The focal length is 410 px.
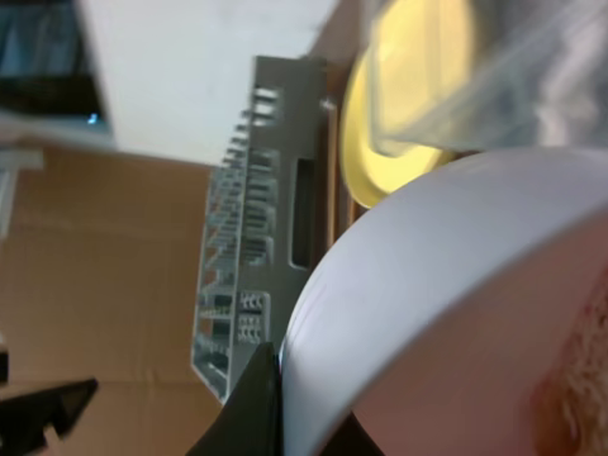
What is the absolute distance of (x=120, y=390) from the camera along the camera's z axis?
3.288 ft

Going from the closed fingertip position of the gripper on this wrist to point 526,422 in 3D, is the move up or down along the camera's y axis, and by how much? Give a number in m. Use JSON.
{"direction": "down", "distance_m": 0.020}

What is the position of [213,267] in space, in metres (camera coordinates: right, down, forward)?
(-0.213, 0.093, 0.953)

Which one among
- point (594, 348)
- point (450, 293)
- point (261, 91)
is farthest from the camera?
point (261, 91)

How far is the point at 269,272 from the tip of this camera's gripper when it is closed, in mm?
414

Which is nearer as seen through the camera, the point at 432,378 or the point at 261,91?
the point at 432,378

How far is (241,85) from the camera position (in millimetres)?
793

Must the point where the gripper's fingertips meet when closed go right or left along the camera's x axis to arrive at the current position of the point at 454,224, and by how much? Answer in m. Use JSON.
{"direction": "right", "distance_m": 0.030}

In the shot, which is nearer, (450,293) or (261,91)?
(450,293)

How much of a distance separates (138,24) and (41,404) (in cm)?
56.1

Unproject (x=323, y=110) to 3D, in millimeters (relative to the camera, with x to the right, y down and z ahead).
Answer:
(26, -157, 552)

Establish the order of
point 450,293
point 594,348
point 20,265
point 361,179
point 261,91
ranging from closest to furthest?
1. point 450,293
2. point 594,348
3. point 361,179
4. point 261,91
5. point 20,265

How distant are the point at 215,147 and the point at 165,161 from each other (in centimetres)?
18.4

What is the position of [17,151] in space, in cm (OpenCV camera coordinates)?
(-75.7, -20.2, 103.6)

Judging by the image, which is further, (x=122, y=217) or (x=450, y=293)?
(x=122, y=217)

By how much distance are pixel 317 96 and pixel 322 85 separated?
0.061 feet

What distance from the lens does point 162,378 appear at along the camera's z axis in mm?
1040

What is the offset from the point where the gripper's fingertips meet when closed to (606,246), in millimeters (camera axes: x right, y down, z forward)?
(81, -30, 11)

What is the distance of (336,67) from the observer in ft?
1.767

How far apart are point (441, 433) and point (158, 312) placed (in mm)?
1052

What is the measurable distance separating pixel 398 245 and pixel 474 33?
9.10 inches

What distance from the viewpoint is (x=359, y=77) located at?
41.2 cm

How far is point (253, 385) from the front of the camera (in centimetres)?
7.1

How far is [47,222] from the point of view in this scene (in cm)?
102.4

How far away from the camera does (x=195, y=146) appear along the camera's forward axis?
42.35 inches

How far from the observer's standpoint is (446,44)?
0.277 metres

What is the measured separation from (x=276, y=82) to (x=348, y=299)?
543mm
